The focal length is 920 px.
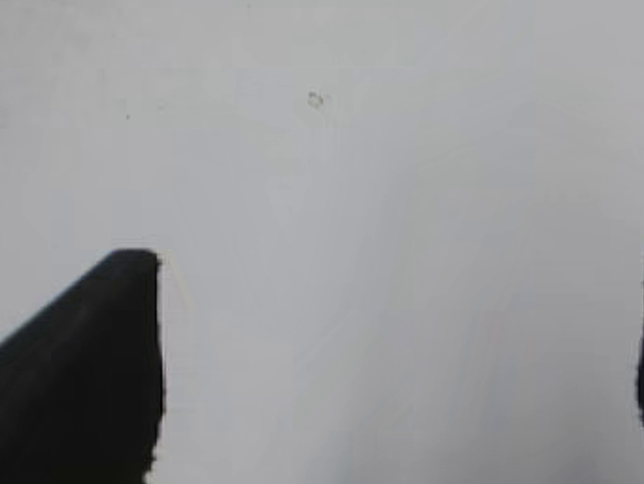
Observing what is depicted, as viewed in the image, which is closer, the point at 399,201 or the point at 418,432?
the point at 418,432

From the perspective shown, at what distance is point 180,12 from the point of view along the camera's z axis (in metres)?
0.442

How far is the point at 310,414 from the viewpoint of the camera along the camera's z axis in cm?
35.0

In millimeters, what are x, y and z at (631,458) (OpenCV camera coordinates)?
(112, 78, 339)

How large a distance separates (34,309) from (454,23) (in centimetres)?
22.4

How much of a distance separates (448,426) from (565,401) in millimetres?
45

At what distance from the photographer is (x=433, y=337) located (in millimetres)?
362

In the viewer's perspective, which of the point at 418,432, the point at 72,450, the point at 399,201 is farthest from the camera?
the point at 399,201

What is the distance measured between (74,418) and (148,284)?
0.072ft

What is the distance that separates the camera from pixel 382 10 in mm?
441

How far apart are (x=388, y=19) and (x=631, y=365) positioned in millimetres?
196

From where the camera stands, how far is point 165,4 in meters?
0.443

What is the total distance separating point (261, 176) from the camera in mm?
398

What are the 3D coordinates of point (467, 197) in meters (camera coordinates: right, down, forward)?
(0.062, -0.018, 0.390)

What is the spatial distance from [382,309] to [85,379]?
10.78 inches

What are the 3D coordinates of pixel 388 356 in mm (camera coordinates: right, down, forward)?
(25, 43, 359)

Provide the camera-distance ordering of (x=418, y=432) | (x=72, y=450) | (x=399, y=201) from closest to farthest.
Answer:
(x=72, y=450) < (x=418, y=432) < (x=399, y=201)

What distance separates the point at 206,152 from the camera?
404mm

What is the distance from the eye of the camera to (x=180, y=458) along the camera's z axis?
34.5cm

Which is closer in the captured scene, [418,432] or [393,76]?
[418,432]

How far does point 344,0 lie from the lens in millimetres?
444

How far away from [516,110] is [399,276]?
9.9 cm

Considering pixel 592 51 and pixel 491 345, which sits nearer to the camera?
pixel 491 345
